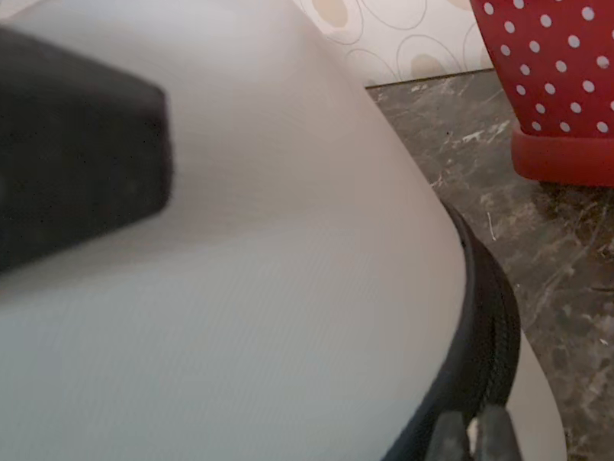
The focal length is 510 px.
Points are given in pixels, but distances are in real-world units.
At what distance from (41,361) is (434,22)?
52.5 cm

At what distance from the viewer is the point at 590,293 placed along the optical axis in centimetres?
23.3

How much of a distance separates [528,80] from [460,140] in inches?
6.26

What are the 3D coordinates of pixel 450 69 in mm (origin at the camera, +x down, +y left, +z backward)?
(-170, -161, -557)

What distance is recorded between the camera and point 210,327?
0.09 meters

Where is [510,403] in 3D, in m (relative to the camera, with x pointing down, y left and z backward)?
(0.041, -0.051, -0.126)

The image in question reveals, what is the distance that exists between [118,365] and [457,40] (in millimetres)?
515

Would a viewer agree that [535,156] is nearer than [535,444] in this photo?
No

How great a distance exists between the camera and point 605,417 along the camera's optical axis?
7.64 inches

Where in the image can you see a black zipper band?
[490,328]

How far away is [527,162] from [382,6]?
34.9cm

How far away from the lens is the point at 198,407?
3.57 inches

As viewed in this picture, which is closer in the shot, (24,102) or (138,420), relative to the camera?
(24,102)

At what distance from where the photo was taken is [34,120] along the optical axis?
0.06m

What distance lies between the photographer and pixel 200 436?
0.302 ft

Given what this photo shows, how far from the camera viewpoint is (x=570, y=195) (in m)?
0.28

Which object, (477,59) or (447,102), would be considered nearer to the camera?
(447,102)

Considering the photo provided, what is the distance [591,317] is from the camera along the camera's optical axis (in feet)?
0.74
